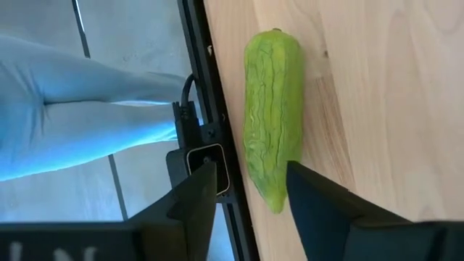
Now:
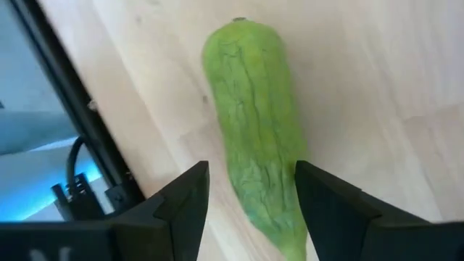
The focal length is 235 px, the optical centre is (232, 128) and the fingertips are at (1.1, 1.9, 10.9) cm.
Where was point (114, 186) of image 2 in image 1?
[209, 122]
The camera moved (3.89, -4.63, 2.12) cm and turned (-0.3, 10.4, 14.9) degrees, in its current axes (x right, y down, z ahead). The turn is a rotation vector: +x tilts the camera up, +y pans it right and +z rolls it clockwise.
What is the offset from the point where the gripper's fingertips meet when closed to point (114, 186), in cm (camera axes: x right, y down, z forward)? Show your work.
Same point in image 1: (209, 122)
Lens distortion: small
Without the rotation = (209, 122) rotated by (0.3, -10.4, -14.9) degrees = (164, 133)
Parallax in y = 133 - 186 = -53 px
Pixels from centre = 133 - 128 = 5 px
Depth = (focal length * move down - pixels from centre * move ahead) / parallax = (235 * (-4.63) - 5 * 2.12) / (-53) = (-1088.05 - 10.6) / (-53) = -1098.65 / (-53) = 20.7 cm
Right of the camera ≈ -10.5 cm
Down from the camera ≈ 5.2 cm
From the fingertips = (right, down, depth) - fingertips = (-10.5, 5.2, 20.7) - (1.1, 1.9, 10.9) = (-11.6, 3.3, 9.8) cm
Between the fingers? no
